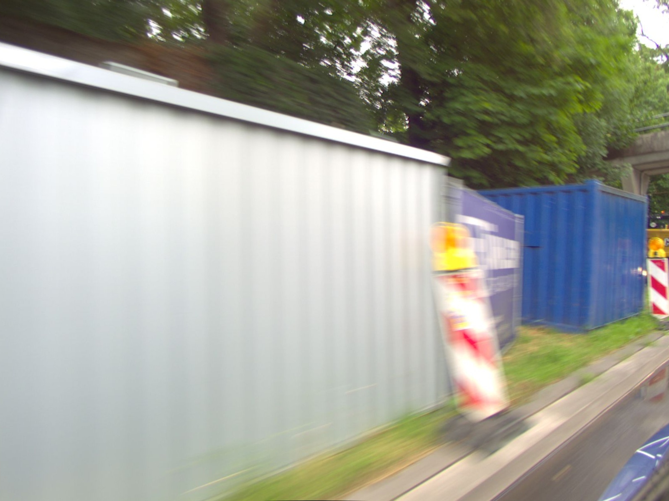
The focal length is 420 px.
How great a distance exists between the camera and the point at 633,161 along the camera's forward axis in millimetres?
14436

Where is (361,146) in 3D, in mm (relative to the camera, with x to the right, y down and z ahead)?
(190, -712, 2950)

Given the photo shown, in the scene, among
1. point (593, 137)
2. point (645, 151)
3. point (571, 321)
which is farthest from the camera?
point (645, 151)

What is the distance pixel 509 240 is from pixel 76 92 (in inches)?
199

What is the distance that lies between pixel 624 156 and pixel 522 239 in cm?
1188

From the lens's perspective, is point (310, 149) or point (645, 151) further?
point (645, 151)

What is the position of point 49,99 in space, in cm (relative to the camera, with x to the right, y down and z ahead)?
(-118, -60, 166)

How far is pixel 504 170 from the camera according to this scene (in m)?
15.1

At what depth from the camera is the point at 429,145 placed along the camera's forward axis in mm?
3224

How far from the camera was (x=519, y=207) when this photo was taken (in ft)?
24.4

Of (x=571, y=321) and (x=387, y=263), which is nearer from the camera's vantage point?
(x=387, y=263)

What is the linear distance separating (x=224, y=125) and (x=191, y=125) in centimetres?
17

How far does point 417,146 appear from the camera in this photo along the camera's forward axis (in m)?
3.28

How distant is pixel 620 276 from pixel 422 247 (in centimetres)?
593

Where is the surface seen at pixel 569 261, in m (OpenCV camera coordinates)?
(3.80, 0.17, 6.88)

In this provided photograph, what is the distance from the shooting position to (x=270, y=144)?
2.41m

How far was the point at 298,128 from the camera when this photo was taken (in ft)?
8.16

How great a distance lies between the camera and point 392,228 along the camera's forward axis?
309 cm

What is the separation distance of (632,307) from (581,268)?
2.13 meters

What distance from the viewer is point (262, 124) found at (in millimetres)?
2378

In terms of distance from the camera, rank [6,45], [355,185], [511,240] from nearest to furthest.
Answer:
[6,45]
[355,185]
[511,240]

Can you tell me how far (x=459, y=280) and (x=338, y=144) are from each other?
1382 mm

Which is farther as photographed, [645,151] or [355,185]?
[645,151]
